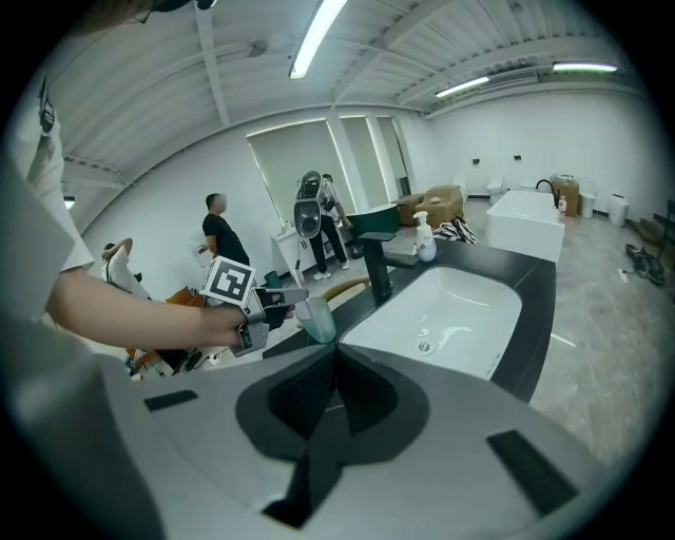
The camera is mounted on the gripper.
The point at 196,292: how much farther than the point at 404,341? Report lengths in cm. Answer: 172.0 centimetres
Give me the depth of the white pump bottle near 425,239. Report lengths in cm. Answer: 48.3 centimetres
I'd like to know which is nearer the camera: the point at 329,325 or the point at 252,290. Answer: the point at 252,290
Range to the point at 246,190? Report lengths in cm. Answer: 214.6 centimetres
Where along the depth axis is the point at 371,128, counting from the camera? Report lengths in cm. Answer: 277.9 centimetres
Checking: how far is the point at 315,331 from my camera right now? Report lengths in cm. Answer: 35.3 centimetres
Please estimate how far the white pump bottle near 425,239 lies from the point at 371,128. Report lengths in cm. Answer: 375.9 centimetres
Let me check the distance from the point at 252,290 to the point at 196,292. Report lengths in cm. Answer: 291.7 centimetres
